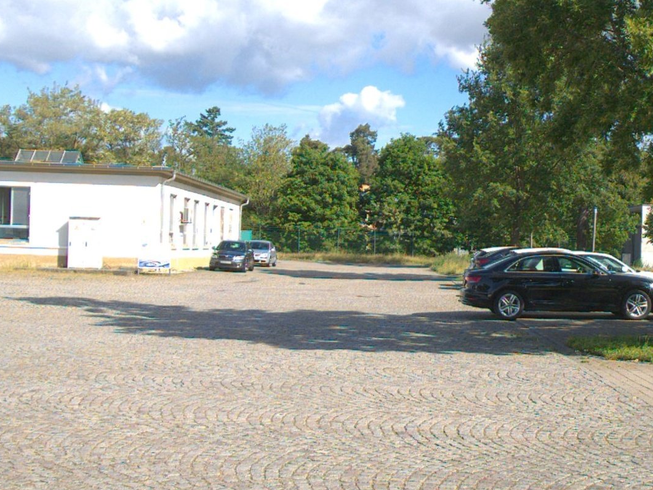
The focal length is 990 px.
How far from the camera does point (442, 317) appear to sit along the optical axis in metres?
21.6

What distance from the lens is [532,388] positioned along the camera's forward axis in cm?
1071

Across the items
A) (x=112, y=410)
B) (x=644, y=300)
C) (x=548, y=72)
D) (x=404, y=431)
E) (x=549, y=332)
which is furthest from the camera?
(x=644, y=300)

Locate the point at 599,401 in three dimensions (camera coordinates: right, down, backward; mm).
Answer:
(2776, 1516, -9925)

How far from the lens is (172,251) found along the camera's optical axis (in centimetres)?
4113

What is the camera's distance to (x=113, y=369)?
12.0 m

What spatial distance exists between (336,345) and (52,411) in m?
6.95

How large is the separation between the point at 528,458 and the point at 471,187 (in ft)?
127

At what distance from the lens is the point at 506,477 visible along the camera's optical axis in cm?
662

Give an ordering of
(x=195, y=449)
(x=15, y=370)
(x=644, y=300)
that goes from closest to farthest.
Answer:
1. (x=195, y=449)
2. (x=15, y=370)
3. (x=644, y=300)

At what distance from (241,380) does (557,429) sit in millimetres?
3951

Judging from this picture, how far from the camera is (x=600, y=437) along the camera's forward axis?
26.2ft

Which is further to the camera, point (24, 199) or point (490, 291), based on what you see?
point (24, 199)

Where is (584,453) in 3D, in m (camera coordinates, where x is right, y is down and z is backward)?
(1.93, 1.49, -7.31)

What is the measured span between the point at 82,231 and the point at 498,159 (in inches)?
689

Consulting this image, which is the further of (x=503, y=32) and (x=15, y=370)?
(x=503, y=32)

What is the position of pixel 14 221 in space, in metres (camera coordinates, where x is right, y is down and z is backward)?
(-13.00, -0.93, -42.97)

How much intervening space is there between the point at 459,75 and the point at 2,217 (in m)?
20.6

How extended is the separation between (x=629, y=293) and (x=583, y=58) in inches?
332

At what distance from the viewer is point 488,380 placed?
11.3 meters

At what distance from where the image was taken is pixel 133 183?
140 feet

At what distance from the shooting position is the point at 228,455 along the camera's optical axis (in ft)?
23.7

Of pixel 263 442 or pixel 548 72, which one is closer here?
pixel 263 442
